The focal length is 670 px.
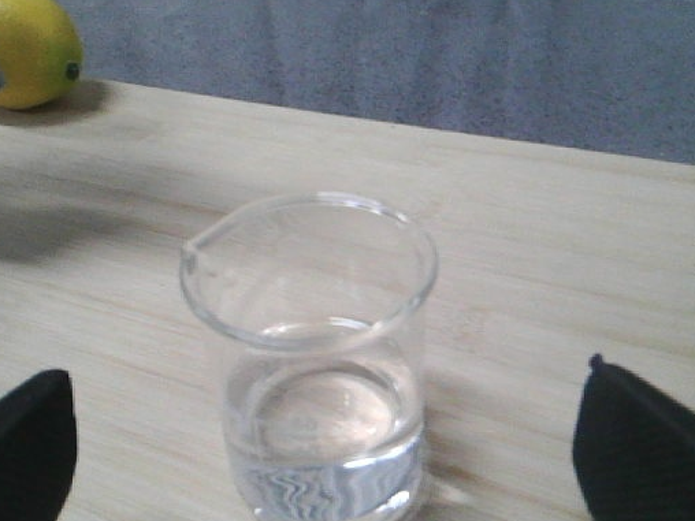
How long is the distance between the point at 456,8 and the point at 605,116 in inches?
8.53

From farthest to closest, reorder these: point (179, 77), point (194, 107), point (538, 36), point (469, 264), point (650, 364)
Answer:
1. point (538, 36)
2. point (179, 77)
3. point (194, 107)
4. point (469, 264)
5. point (650, 364)

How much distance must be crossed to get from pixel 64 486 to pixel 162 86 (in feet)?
1.14

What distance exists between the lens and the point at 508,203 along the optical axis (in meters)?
0.25

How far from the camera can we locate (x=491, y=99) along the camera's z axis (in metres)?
0.38

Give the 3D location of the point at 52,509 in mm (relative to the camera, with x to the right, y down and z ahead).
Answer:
(-45, 38, 103)

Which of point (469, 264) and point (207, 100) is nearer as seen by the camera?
point (469, 264)

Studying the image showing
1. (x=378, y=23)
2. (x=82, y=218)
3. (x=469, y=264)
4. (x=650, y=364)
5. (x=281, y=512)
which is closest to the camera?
(x=281, y=512)

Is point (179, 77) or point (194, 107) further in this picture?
point (179, 77)

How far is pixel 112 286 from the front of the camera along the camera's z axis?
0.22m

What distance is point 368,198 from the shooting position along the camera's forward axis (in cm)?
26.1

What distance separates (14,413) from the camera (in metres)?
0.09

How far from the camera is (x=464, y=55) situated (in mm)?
443

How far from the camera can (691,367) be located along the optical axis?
7.18 inches

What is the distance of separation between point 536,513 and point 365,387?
47 millimetres

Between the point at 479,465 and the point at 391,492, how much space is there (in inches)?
0.87

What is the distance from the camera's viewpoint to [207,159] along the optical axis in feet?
0.97

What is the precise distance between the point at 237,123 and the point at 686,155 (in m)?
0.21

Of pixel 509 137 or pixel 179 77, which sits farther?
pixel 179 77

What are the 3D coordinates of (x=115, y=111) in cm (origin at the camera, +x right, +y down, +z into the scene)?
(-11.8, -7.6, 33.9)

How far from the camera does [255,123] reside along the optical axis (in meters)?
0.32

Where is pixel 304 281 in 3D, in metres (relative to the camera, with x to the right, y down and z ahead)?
(-0.010, 0.005, 0.163)
